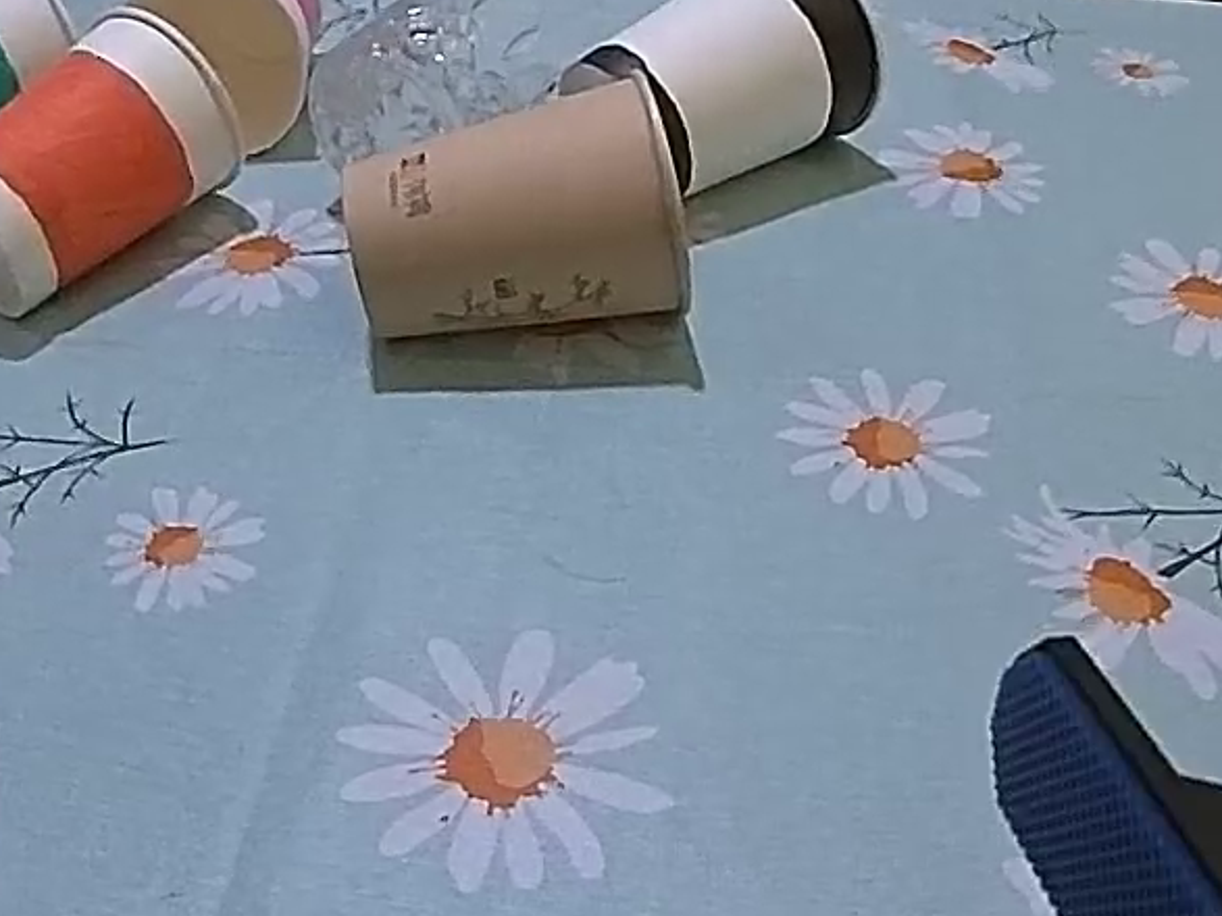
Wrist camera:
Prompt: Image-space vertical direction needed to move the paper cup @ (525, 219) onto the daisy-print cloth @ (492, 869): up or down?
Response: Down

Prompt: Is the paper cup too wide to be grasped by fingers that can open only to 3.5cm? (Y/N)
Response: Y

